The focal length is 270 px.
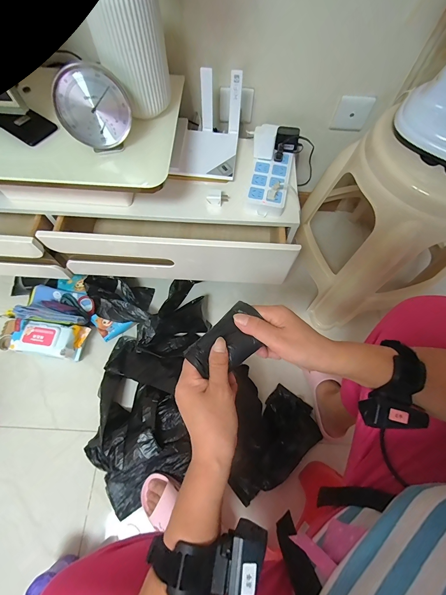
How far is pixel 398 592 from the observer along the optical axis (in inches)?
8.53

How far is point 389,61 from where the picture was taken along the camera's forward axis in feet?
1.946

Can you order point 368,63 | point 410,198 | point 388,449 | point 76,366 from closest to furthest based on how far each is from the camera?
point 388,449, point 410,198, point 368,63, point 76,366

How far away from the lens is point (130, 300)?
0.807m

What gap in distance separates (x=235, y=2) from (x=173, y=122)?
25.6cm

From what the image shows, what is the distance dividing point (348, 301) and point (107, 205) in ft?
2.171

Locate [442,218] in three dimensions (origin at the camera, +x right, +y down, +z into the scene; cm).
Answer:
(38.6, -13.8, 47.4)

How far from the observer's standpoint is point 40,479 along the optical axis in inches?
26.66

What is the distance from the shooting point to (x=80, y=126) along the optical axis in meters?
0.485

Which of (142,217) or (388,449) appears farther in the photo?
(142,217)

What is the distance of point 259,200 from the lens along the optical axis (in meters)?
0.618

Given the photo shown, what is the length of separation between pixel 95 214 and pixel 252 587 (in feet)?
2.286

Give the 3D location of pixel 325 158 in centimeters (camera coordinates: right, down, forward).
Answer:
(32.2, -43.8, 85.1)

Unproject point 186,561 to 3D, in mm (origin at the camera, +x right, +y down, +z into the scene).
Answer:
(-30, 218, 223)

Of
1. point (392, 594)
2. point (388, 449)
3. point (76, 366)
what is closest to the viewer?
point (392, 594)

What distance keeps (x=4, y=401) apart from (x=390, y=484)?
91.2 cm

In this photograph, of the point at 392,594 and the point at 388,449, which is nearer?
the point at 392,594

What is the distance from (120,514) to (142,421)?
21.9 cm

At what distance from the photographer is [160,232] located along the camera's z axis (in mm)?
807

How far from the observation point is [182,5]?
554 millimetres

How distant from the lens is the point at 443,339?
1.320 feet

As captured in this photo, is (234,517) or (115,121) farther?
(234,517)

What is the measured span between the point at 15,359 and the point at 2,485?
312 millimetres
